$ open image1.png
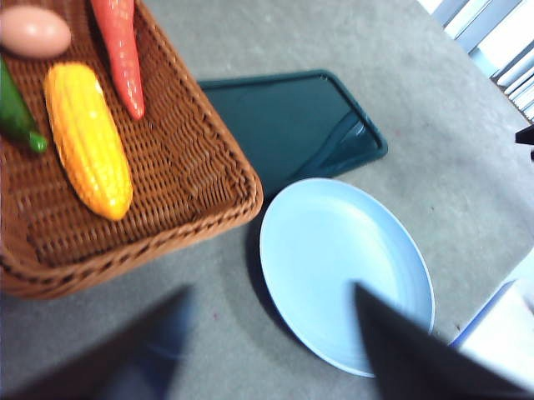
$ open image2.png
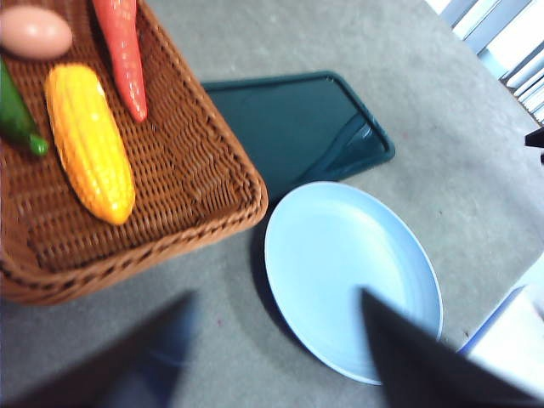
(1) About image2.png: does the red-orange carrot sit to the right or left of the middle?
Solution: Left.
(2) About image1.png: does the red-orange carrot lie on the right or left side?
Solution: Left.
